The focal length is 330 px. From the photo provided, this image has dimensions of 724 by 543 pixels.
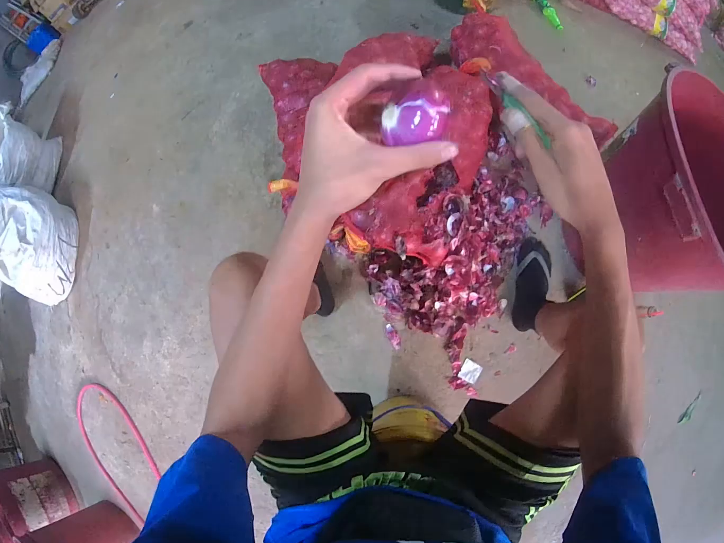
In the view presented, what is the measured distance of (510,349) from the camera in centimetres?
77.6

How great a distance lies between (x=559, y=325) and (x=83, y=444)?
1.773 meters

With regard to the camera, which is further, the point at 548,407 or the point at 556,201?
the point at 548,407

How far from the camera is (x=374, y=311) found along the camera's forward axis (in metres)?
0.834

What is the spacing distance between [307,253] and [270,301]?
54 millimetres

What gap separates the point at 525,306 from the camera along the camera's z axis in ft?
2.488

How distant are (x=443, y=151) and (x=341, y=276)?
0.634 meters

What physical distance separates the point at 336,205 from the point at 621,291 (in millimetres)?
270

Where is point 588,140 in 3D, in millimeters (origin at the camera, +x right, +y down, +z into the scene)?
(205, -121, 229)

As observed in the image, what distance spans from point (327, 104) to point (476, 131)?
603 mm

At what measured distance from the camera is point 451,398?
2.574 ft

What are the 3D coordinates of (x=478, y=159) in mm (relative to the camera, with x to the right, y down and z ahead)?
(300, -291, 777)

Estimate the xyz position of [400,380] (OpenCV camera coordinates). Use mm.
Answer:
(100, 280, 809)

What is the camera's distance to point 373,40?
2.299 ft

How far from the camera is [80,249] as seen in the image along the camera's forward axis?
3.348 feet

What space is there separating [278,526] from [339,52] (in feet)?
4.189

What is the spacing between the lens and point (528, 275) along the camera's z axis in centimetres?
75.6

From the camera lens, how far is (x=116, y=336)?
92.0cm

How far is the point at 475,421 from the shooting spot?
447 mm
